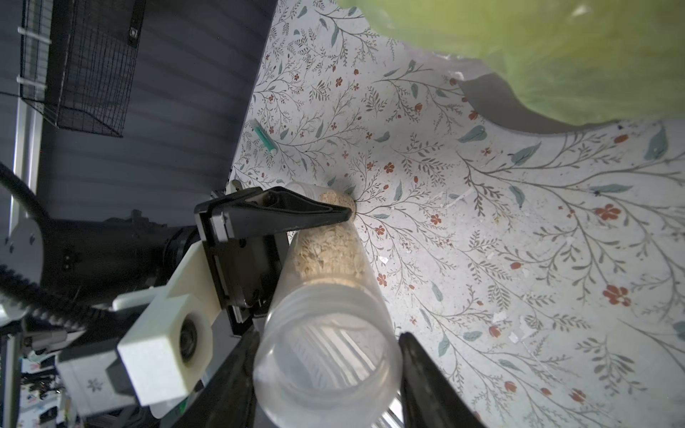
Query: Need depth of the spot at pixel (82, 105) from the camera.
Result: ~46.1 centimeters
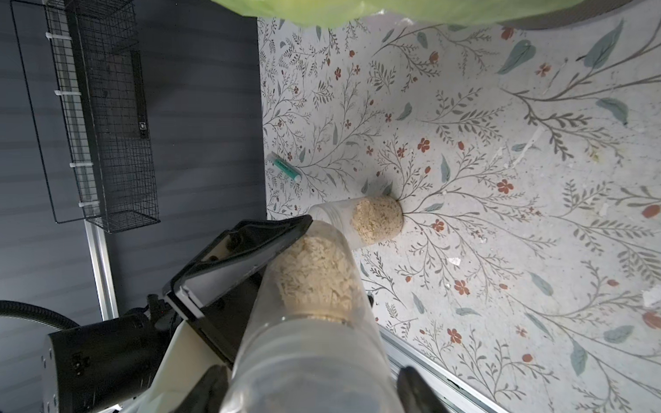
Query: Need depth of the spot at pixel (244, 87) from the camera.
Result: ~73.7 centimeters
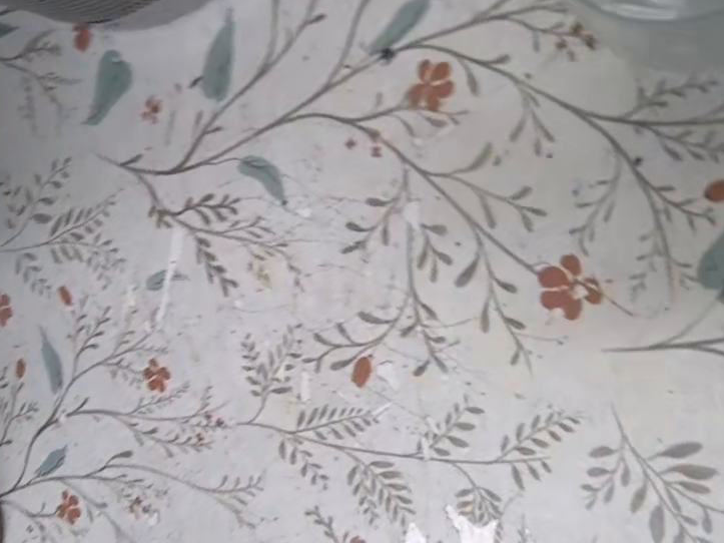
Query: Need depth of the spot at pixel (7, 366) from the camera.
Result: ~35.0 centimeters
